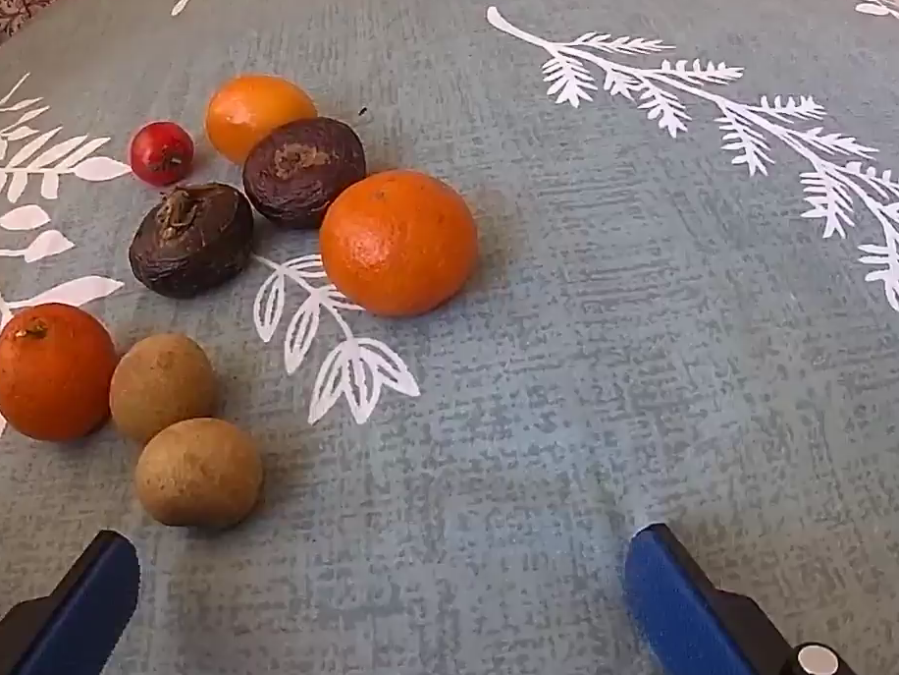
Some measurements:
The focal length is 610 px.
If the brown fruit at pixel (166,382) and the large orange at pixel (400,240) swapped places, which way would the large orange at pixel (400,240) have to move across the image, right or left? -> left
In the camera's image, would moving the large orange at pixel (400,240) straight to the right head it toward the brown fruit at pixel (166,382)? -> no
